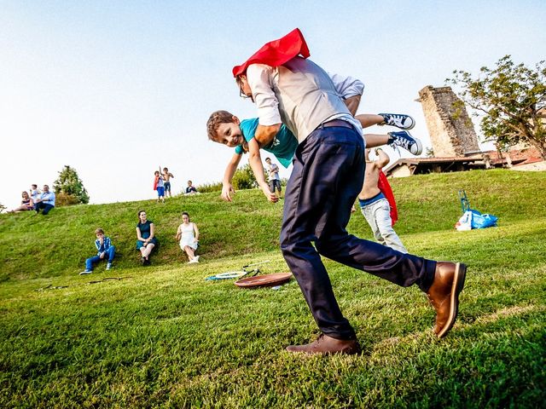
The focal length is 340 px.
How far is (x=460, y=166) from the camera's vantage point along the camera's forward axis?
3494cm

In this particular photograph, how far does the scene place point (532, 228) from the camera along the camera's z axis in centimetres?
805

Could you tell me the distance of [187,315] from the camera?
3.33m

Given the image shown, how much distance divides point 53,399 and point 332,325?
1565 mm

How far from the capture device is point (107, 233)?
13.9 meters

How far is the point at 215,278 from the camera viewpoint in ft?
18.8

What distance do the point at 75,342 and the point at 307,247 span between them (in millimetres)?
2119

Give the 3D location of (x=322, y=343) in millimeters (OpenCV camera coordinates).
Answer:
(291, 827, 2021)

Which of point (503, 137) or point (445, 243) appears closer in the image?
point (445, 243)

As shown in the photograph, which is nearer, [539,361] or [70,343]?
[539,361]

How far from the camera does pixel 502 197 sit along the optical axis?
17.2 m

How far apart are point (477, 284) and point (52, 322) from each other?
4.21 m

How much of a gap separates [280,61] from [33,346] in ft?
9.51

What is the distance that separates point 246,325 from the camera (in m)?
2.72

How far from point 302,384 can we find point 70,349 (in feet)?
6.39

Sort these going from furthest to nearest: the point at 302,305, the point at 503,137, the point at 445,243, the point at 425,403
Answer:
the point at 503,137
the point at 445,243
the point at 302,305
the point at 425,403

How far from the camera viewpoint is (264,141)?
2.30 meters

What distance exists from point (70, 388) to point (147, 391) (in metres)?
0.50

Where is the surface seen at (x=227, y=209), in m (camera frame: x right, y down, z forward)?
(-2.28, 0.23, 17.02)

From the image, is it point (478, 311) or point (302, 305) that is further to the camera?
point (302, 305)

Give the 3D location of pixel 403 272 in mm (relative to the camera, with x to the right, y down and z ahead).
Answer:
(765, 399, 2006)

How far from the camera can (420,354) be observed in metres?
1.79

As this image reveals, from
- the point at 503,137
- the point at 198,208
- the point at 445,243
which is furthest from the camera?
the point at 503,137
